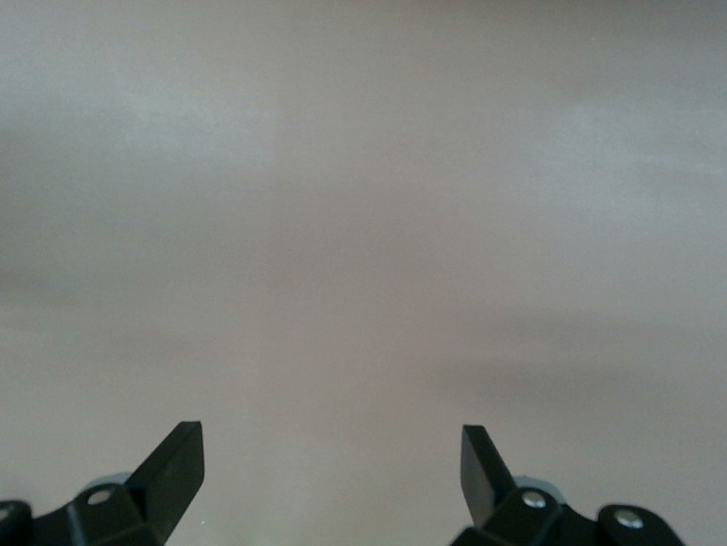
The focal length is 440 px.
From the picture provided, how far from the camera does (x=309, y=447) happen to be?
1.978 ft

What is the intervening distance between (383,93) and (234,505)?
1.935ft

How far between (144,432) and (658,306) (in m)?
0.709

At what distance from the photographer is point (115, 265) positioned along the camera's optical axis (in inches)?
22.21

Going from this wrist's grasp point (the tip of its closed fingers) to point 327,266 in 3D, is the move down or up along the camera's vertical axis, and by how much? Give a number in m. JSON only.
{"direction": "up", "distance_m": 0.070}

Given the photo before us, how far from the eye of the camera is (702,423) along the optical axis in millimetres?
593

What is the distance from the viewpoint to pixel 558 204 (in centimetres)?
54.9

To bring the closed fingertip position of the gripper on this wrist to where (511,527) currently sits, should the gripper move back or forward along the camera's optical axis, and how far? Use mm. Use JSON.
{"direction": "back", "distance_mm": 68}

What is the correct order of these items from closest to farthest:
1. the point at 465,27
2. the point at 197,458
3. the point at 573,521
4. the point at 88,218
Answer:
the point at 573,521 < the point at 197,458 < the point at 465,27 < the point at 88,218

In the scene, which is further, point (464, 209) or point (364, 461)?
point (364, 461)

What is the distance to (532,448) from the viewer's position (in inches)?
23.64

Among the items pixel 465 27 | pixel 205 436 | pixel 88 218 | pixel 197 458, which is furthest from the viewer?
pixel 205 436

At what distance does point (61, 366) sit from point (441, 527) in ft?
1.866

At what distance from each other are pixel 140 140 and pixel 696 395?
79.8cm

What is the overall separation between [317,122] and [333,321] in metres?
0.250

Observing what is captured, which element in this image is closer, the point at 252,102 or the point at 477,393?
the point at 252,102

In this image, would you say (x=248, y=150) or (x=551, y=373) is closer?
(x=248, y=150)

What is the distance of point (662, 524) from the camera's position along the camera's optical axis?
9.5 cm

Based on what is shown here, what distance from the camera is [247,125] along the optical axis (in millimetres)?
536

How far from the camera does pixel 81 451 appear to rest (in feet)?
1.987

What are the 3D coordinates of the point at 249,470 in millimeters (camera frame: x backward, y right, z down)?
(-609, -163, 272)

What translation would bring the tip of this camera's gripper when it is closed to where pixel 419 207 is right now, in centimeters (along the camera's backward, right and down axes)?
(-38.7, 7.7, -14.4)

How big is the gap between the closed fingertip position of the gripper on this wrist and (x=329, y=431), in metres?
0.463

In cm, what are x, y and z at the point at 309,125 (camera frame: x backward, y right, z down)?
(-53.6, -6.9, -18.2)

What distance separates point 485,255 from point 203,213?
0.361 metres

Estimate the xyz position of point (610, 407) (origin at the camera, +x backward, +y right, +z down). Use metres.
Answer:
(-0.591, 0.331, 0.180)

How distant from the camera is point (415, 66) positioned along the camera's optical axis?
0.524 meters
